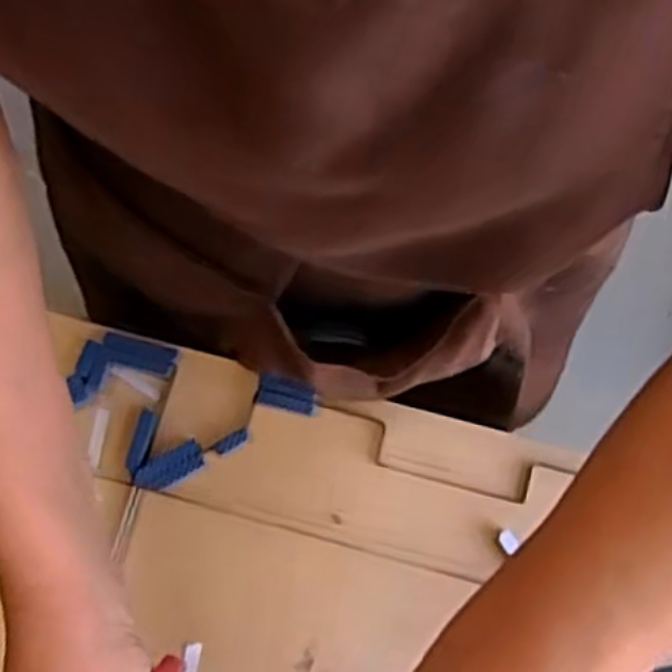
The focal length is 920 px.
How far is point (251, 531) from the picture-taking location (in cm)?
53.7

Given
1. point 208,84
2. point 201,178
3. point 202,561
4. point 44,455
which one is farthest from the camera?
point 202,561

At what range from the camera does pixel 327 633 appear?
520 mm

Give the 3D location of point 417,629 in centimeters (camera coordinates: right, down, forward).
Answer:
(4.6, 16.5, 52.1)

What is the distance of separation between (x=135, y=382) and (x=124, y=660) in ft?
0.76

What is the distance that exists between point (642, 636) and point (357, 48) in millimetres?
224

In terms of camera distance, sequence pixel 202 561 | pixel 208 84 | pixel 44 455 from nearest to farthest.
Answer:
pixel 208 84 < pixel 44 455 < pixel 202 561

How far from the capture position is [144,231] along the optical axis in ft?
1.49

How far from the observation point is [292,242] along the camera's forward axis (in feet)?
1.12

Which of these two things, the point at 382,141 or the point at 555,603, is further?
the point at 555,603

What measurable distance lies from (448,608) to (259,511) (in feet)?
0.40

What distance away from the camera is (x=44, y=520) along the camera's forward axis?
0.35 m

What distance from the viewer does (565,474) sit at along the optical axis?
1.755ft

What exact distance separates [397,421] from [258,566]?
4.61 inches

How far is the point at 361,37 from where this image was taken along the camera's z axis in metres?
0.22

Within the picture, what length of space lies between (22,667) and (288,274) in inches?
8.21

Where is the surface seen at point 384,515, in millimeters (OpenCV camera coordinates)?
(28, 104, 537)

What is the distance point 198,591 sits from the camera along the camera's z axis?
524 mm

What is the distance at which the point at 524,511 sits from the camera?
0.53 meters

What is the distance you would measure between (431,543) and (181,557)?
14.4 cm

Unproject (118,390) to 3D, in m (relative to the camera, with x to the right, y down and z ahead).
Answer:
(-0.132, 0.033, 0.558)

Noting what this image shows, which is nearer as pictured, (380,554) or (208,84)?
(208,84)

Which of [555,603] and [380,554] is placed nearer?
[555,603]
